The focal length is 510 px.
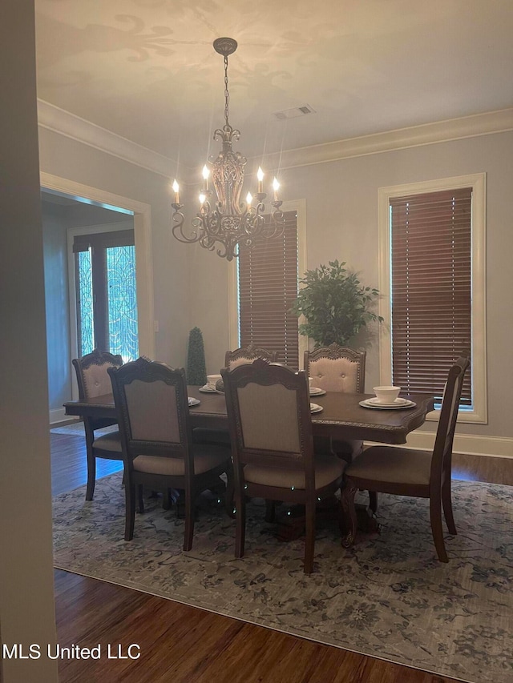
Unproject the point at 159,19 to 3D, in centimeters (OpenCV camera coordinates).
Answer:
(-57, -190, 298)

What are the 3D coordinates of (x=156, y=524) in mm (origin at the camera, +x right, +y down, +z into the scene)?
(-644, 1179, 3260)

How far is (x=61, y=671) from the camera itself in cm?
190

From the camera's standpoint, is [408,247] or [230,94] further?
[408,247]

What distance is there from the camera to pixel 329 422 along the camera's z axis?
2639mm

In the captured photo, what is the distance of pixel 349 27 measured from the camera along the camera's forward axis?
310cm

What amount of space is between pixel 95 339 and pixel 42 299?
631cm

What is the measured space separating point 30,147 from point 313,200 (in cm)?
453

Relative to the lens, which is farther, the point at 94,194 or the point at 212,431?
the point at 94,194

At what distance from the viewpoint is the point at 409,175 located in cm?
498

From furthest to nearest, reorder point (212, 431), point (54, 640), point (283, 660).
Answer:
point (212, 431)
point (283, 660)
point (54, 640)

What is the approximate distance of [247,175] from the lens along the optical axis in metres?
5.70

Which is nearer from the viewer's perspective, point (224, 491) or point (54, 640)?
point (54, 640)

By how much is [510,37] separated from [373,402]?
2533mm

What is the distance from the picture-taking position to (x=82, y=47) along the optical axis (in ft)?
10.7

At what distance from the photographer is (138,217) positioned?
534cm

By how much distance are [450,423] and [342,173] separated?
10.8ft

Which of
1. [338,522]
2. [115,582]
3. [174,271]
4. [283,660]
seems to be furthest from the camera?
[174,271]

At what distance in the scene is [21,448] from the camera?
3.71ft

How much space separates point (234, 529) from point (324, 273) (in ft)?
9.41

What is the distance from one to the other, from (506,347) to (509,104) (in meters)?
2.13

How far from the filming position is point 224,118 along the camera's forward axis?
439cm

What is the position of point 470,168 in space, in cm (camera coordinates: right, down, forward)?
(200, -162, 472)
